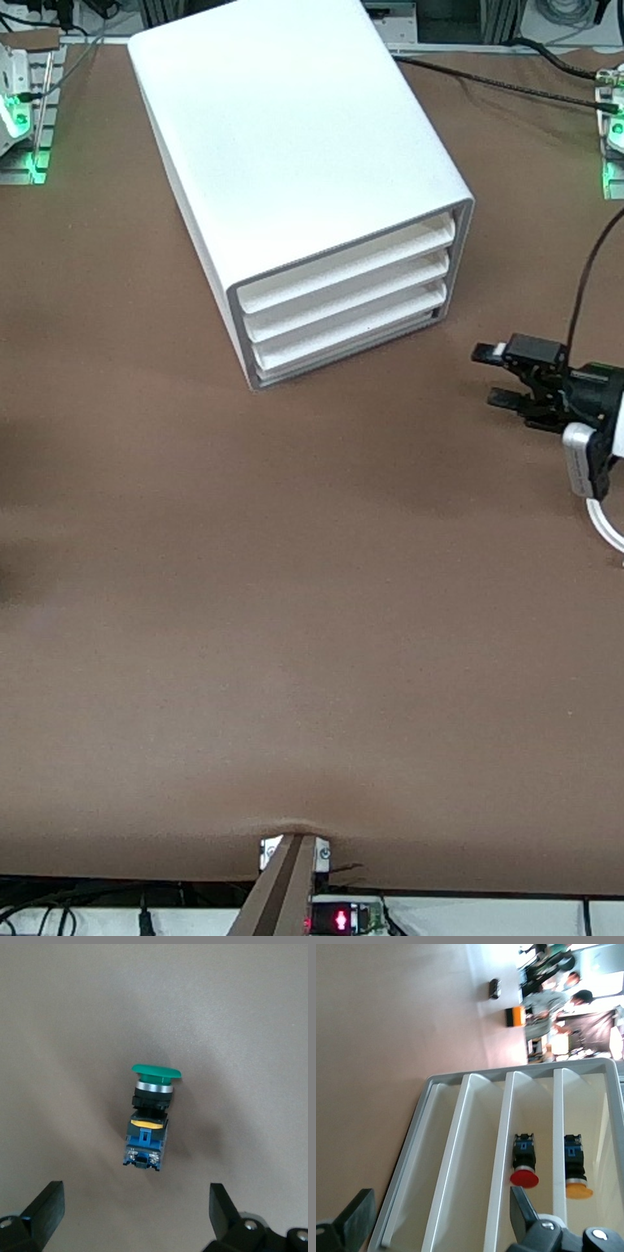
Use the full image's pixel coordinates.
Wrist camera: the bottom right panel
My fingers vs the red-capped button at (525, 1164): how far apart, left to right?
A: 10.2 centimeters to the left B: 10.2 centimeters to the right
B
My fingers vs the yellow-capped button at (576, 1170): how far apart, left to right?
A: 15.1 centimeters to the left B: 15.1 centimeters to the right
B
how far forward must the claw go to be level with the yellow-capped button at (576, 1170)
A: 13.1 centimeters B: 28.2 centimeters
A
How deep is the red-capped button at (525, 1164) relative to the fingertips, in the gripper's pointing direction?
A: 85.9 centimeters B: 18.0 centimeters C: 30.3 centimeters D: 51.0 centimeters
B
